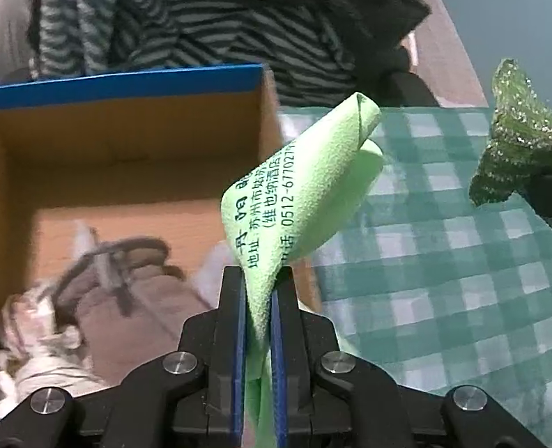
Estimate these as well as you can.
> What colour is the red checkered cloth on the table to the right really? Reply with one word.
Green
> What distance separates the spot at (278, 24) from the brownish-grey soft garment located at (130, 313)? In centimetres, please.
43.4 cm
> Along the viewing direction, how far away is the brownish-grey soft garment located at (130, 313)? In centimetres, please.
26.4 cm
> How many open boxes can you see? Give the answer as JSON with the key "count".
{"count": 1}
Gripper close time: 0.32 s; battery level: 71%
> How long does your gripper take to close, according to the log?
My gripper takes 0.32 s to close.
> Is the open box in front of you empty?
No, it holds soft items.
